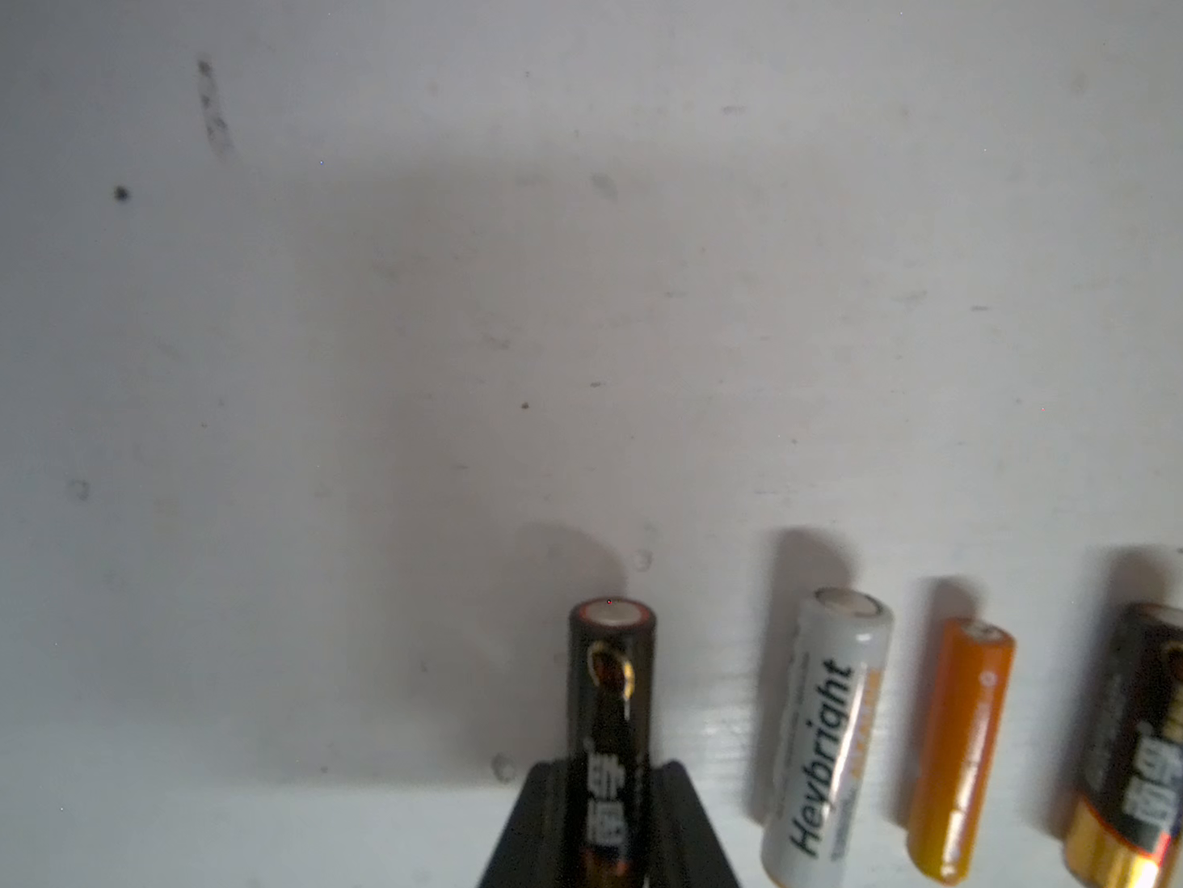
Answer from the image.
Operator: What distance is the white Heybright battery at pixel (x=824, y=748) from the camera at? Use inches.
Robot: Roughly 3.4 in.
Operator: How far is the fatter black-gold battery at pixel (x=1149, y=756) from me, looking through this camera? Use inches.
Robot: It's roughly 3.5 in from the lens.
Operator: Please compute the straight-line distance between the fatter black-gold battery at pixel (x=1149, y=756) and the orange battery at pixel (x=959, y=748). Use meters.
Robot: roughly 0.030 m
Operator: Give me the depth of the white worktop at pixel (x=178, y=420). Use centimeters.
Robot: 8.7 cm or so.
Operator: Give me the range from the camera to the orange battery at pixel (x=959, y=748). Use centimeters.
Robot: Looks like 9.2 cm.
